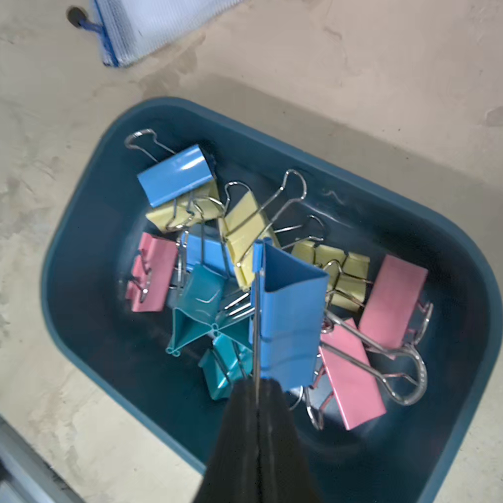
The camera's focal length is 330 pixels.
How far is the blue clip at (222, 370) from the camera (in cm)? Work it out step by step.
True size ≈ 3.6 cm
Endpoints: (209, 391), (240, 345)
Apparent size = sqrt((240 - 209)^2 + (391 - 345)^2) = 55 px
Depth = focal length * true size / apparent size = 330 * 3.6 / 55 = 21.6 cm
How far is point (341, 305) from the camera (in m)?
0.21
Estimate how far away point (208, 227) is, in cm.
24.4
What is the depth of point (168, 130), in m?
0.24
